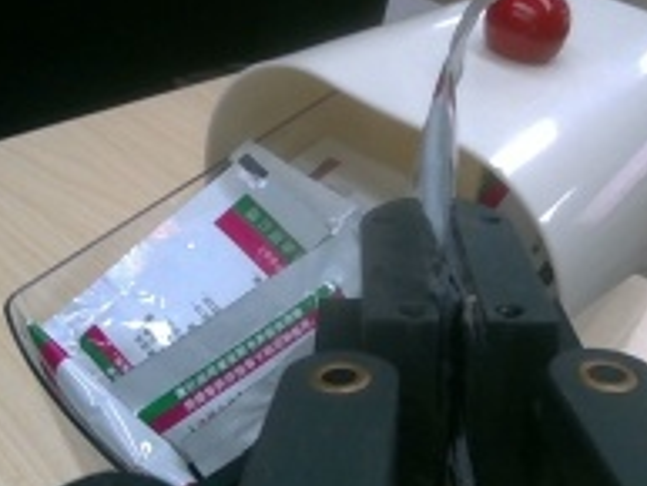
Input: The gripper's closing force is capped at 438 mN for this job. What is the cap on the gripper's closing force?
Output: 438 mN
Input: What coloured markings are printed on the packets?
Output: Green and magenta stripes
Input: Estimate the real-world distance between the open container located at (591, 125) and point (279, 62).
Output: 8.8 centimetres
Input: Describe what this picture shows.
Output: A dark gripper holds a thin packet above an open white container with more silvery-white packets inside, resting on a light wooden surface.
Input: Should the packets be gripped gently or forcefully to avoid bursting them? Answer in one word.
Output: Gently
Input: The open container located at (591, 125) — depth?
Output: 19.7 centimetres
